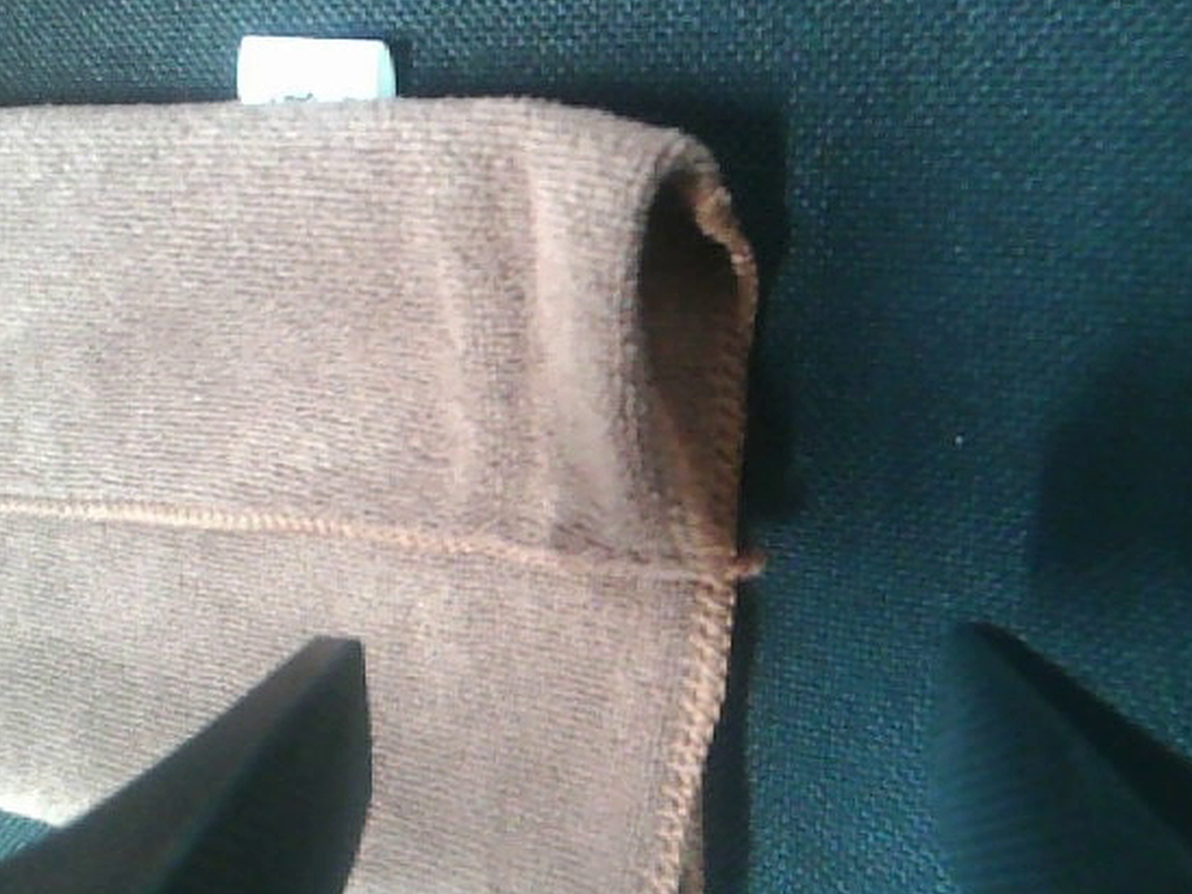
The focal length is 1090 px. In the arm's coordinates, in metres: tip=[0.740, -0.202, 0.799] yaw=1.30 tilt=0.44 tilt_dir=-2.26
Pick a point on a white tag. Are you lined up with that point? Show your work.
White tag: pixel (316, 66)
Going straight down, the gripper lands at: (712, 639)
Offset right in the image ≈ -0.067 m
Offset up in the image ≈ 0.075 m
Image right, in the arm's axes = (cos(yaw), sin(yaw)) = (cos(1.30), sin(1.30)) = (0.267, 0.964)
Image up, in the arm's axes = (-sin(yaw), cos(yaw)) = (-0.964, 0.267)
Move = offset right · image right + offset up · image up = -0.067 · (0.267, 0.964) + 0.075 · (-0.964, 0.267) = (-0.090, -0.045) m
Target = tip + move = (0.740, -0.202) + (-0.090, -0.045) = (0.650, -0.247) m
Distance to move = √((-0.090)² + (-0.045)²) = 0.101 m
Lined up (within 0.02 m)? 0.101 ≥ 0.02, so no
